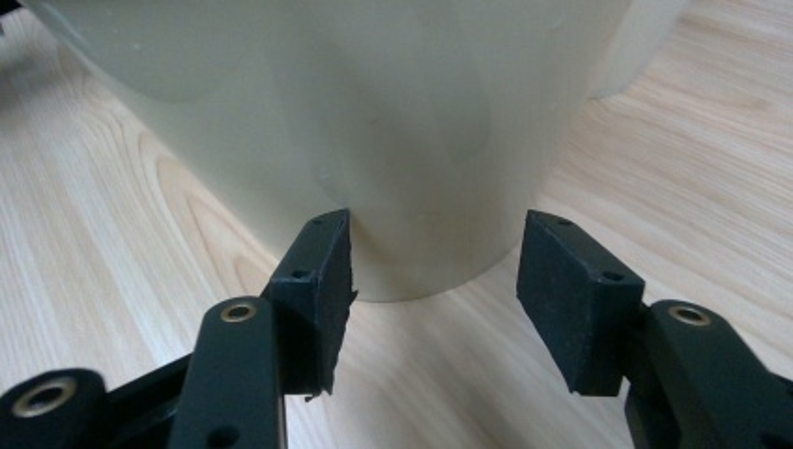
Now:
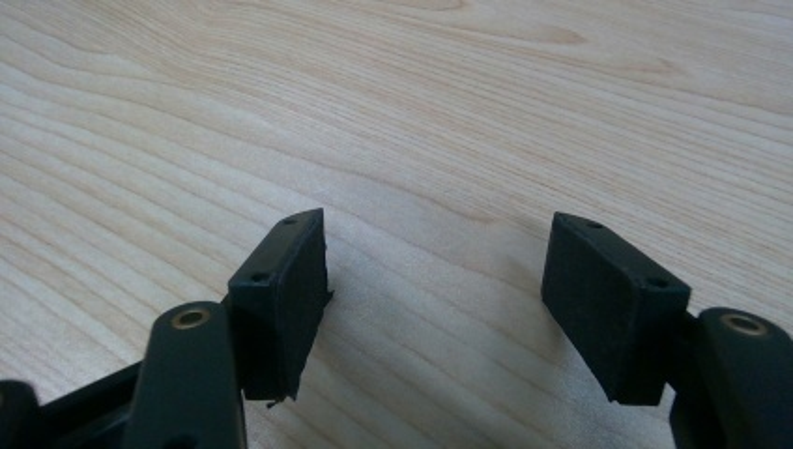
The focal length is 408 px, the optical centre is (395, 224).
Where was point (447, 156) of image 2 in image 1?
out of view
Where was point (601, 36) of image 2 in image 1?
out of view
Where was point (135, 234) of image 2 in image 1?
hidden
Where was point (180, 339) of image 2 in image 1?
on the gripper
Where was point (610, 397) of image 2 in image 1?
on the gripper
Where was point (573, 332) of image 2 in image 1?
on the gripper
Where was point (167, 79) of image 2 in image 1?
[577, 182]
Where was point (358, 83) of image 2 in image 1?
[766, 219]
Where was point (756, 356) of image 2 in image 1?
on the gripper
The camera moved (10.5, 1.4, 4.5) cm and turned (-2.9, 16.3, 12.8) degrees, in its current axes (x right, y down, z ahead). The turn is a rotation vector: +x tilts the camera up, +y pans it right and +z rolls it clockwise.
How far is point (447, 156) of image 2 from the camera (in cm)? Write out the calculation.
Same point in image 1: out of view, so can't triangulate
Depth by eye ≈ 13.1 cm
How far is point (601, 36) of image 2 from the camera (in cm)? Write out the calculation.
Same point in image 1: out of view, so can't triangulate
Depth by eye ≈ 16.0 cm
